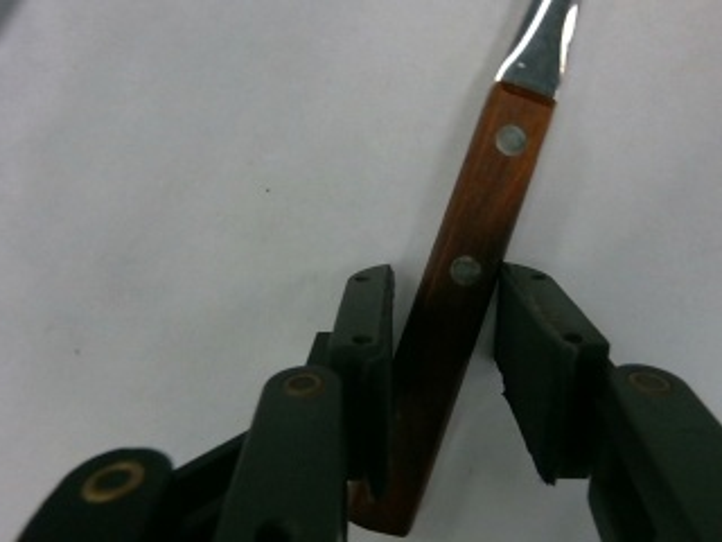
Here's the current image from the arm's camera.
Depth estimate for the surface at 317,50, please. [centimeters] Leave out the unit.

10.3

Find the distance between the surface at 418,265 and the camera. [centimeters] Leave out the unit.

10.4

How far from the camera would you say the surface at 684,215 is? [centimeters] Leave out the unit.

9.9

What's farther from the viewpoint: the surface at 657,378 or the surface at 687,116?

surface at 687,116

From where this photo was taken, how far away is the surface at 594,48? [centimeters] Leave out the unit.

9.7

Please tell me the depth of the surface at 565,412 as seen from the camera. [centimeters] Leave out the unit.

6.7

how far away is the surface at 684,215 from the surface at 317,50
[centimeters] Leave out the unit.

8.6

